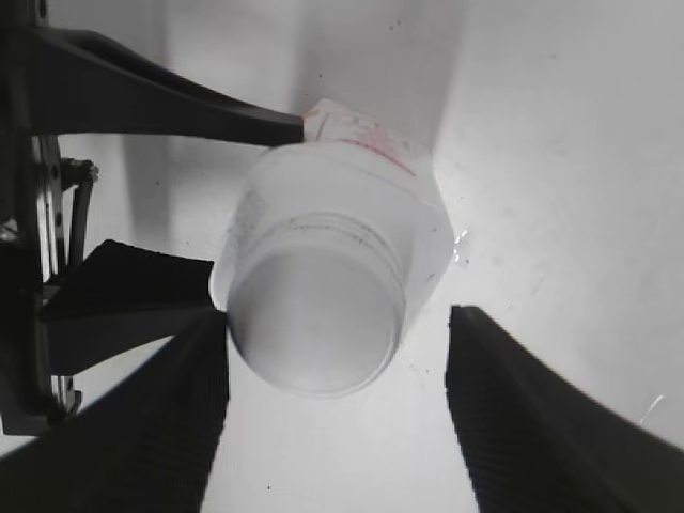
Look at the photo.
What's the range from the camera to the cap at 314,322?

10.7 cm.

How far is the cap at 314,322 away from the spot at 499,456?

4.2 cm.

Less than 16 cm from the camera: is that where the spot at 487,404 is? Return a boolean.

True

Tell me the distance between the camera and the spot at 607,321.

23.7 cm.

